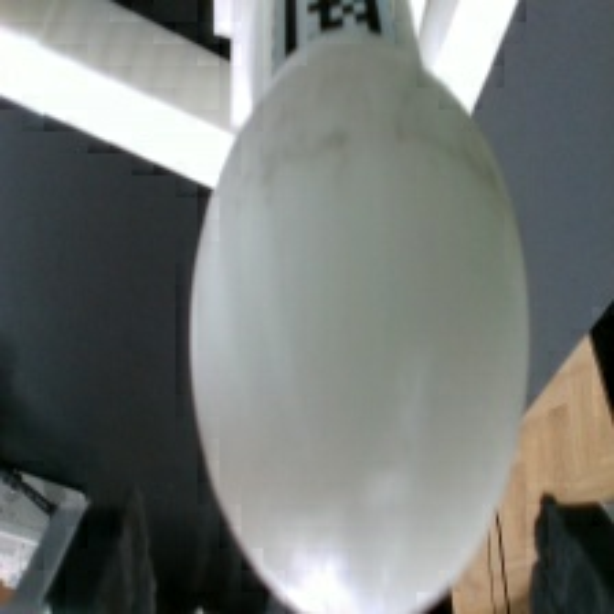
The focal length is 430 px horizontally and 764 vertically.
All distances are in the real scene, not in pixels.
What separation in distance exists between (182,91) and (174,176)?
0.06m

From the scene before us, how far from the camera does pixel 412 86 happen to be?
0.216 ft

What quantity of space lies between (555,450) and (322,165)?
6.084ft

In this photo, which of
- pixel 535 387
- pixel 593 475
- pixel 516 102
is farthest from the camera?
pixel 593 475

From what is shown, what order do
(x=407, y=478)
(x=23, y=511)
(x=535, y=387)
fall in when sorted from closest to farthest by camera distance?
(x=407, y=478), (x=535, y=387), (x=23, y=511)

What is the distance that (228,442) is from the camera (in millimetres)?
69

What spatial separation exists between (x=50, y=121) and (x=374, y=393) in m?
0.23

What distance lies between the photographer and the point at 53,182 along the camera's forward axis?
24.0cm

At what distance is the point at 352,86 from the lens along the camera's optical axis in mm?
66

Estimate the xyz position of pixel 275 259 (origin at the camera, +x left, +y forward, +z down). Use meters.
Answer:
(0.005, 0.062, -0.003)

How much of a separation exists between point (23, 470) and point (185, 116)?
1.025ft

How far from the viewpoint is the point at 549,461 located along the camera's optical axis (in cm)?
166.9

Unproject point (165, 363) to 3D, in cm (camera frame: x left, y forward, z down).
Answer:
(10.4, 31.0, 2.5)

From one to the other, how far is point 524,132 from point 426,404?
0.627 ft

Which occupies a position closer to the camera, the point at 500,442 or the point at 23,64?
the point at 500,442

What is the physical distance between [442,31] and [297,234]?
12.9 cm

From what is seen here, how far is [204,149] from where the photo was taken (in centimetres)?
19.0

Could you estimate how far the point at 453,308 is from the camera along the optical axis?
60mm

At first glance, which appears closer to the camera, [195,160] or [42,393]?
[195,160]

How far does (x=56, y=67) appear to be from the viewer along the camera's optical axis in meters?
0.17

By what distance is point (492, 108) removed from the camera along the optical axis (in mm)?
213

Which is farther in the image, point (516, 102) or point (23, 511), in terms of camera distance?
point (23, 511)

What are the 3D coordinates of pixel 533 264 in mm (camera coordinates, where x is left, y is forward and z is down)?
(-131, 258, -13)
